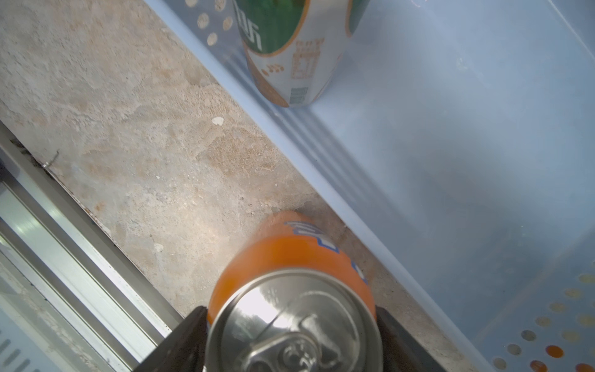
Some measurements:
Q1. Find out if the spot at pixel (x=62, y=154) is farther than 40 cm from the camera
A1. No.

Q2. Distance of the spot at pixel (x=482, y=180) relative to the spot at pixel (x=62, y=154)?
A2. About 35.4 cm.

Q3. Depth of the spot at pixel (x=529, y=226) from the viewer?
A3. About 17.7 cm.

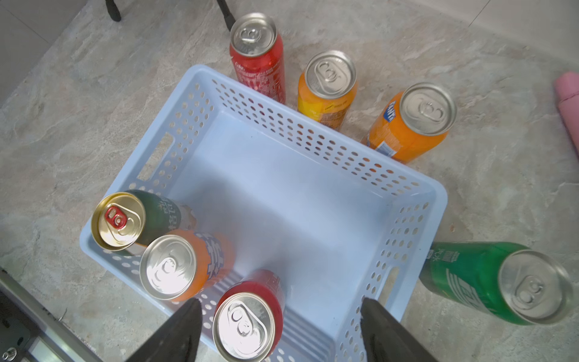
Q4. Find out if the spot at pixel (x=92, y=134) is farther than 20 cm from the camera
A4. Yes.

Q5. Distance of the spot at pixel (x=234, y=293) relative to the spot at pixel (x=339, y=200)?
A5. About 18.9 cm.

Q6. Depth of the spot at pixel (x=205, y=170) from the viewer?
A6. About 32.9 cm.

